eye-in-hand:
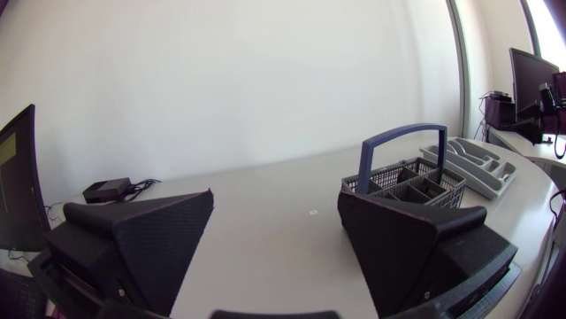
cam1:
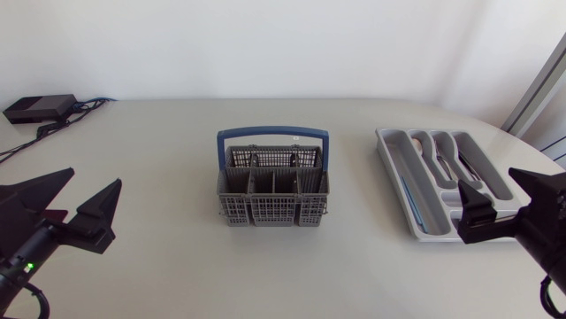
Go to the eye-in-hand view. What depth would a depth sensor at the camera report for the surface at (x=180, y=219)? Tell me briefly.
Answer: 6.9 cm, roughly.
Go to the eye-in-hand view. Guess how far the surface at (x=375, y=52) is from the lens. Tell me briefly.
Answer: Roughly 78.4 cm from the viewpoint.
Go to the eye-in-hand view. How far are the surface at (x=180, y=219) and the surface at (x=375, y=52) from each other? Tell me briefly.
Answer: Somewhere around 99.0 cm.
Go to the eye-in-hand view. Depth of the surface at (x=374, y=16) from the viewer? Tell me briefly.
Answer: It's about 73.8 cm away.
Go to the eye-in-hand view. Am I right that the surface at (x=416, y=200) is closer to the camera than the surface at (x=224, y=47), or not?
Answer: Yes
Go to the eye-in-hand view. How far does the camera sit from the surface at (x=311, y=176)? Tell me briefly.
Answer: About 65.7 cm.
